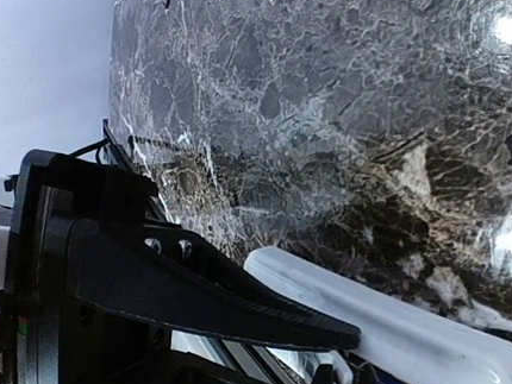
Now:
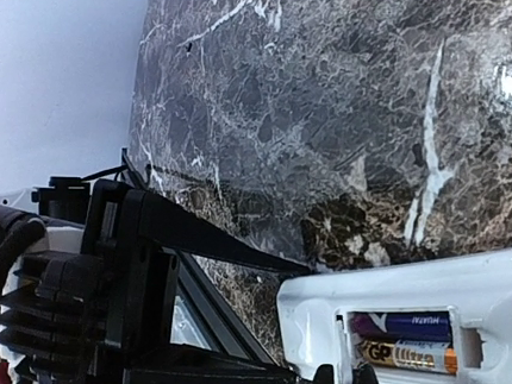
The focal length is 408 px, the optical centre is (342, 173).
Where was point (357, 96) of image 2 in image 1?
[411, 60]
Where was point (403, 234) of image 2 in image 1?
[488, 261]
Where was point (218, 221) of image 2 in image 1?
[214, 212]
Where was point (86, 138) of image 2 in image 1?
[63, 112]
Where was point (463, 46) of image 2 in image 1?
out of view
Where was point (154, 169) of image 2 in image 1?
[136, 143]
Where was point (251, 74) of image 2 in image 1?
[247, 30]
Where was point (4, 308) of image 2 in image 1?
out of view
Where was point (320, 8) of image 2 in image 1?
out of view
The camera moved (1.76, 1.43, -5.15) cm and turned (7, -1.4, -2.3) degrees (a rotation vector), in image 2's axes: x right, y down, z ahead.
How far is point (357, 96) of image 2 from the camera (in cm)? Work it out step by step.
Same point in image 1: (411, 60)
Lens distortion: small
Without the rotation = (411, 60) rotated by (-7, 1.4, 2.3) degrees = (423, 115)
Disparity in x = 423 − 357 = 66 px
Pixels from centre = 423 − 342 = 81 px
Depth = (focal length × move right − pixels from centre × move ahead) / disparity = (408 × 1.76 − 81 × (-5.15)) / 66 = (718.08 − (-417.15)) / 66 = 1135.23 / 66 = 17.2 cm
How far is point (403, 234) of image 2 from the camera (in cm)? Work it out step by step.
Same point in image 1: (488, 261)
Lens distortion: too large to triangulate
Depth ≈ 14.8 cm
